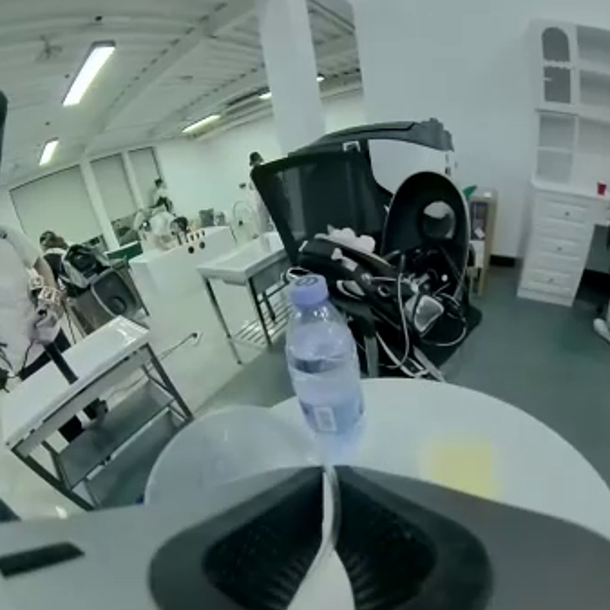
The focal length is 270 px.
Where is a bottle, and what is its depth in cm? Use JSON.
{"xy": [323, 355], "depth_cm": 22.8}
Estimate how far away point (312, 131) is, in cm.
148.7
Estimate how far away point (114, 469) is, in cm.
109.6
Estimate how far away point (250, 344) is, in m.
1.765
